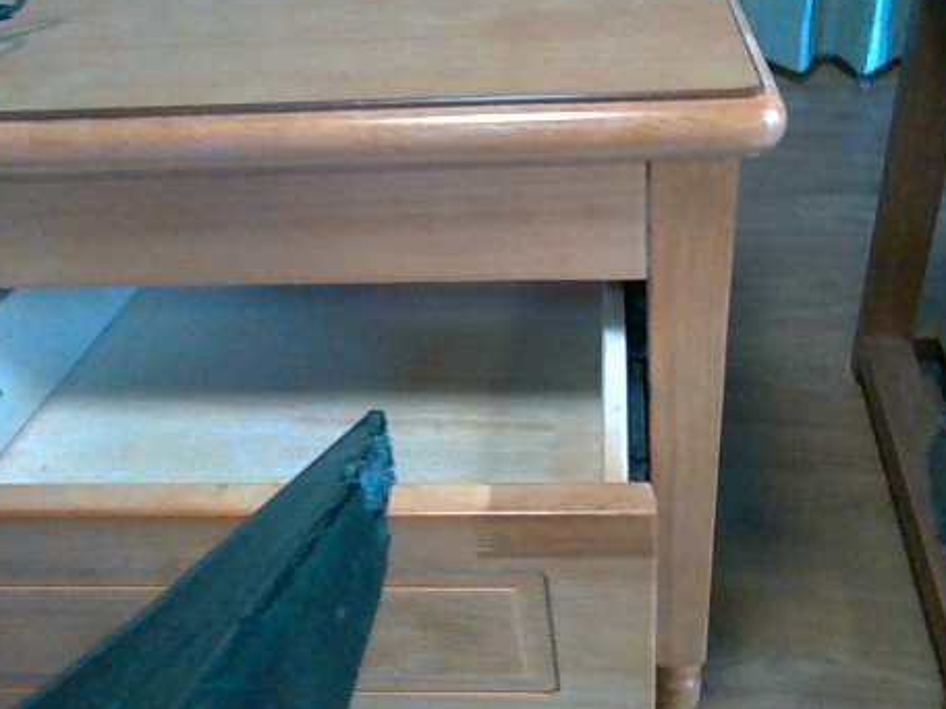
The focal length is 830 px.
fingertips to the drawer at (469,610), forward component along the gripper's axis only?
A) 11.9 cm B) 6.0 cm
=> A
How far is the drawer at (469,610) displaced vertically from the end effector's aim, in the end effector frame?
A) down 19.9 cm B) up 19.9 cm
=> A
